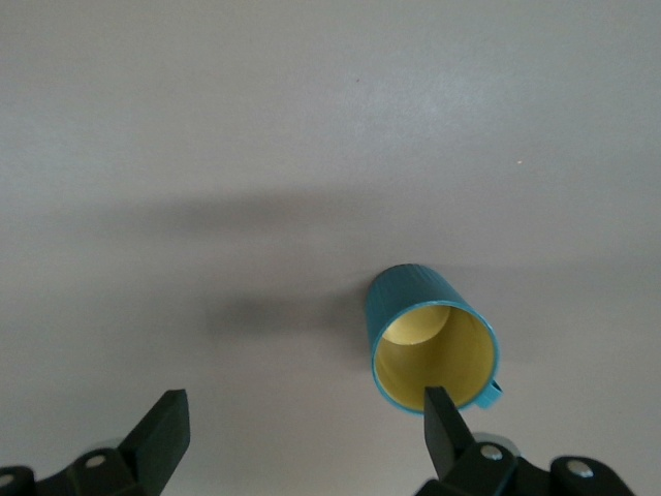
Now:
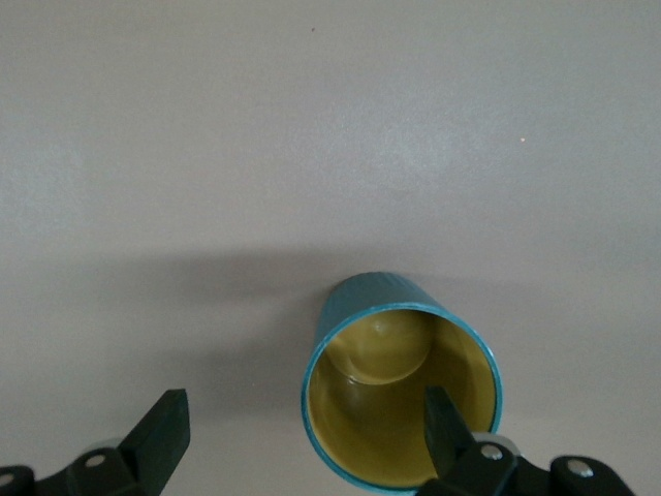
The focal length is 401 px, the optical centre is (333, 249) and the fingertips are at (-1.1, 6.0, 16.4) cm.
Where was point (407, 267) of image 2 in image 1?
[431, 255]
